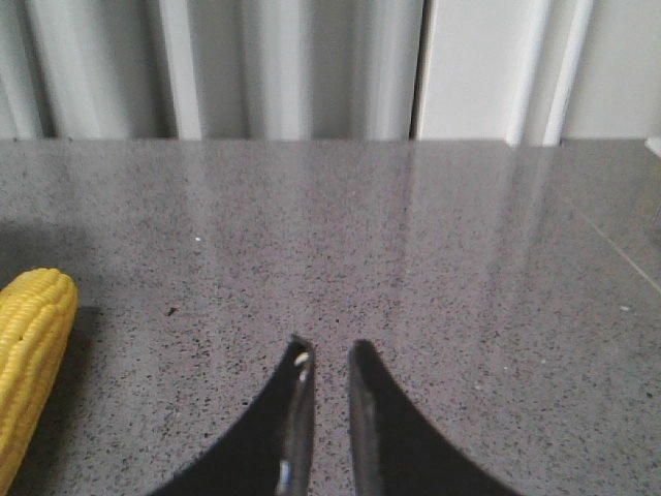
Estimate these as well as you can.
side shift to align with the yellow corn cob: 15.9 centimetres left
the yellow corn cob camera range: 27.7 centimetres
